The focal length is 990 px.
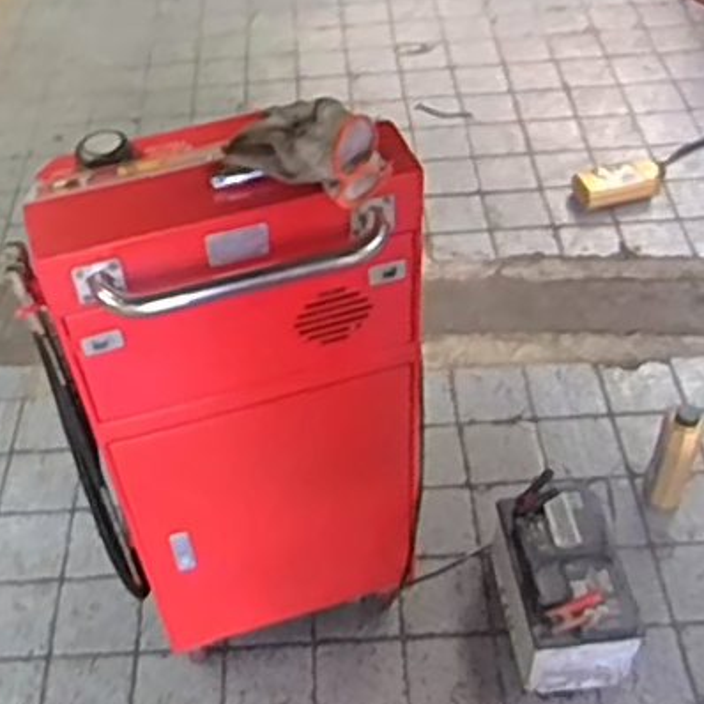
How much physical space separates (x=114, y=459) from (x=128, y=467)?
3.2cm

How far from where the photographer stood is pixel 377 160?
101.2 cm

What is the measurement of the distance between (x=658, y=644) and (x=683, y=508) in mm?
282

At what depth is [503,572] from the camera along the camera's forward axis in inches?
66.03

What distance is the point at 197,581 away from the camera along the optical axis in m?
1.437

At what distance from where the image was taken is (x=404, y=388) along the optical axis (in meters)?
1.311

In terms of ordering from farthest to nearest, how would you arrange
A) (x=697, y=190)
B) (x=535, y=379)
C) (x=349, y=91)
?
1. (x=349, y=91)
2. (x=697, y=190)
3. (x=535, y=379)

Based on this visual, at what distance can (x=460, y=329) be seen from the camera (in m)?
2.183

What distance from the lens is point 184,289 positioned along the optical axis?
999 millimetres

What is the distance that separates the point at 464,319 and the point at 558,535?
28.26 inches

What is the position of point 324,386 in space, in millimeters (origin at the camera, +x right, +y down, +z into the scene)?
(-35, 44, 1264)

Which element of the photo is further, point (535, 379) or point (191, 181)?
point (535, 379)

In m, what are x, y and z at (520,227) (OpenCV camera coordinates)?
(0.403, -0.298, 2.385)

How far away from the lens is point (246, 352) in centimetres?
115.4

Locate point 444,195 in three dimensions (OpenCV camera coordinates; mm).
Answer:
(233, -394, 2502)

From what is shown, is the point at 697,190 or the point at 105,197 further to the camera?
the point at 697,190

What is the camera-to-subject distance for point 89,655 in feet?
5.497

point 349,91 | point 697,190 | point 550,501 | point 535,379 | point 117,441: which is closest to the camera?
point 117,441

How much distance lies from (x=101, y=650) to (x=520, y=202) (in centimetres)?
145.0

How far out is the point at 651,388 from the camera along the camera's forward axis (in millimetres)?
2014

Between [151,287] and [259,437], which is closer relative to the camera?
[151,287]

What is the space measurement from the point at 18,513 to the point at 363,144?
1.230m

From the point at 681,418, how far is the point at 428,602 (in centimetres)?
53.4
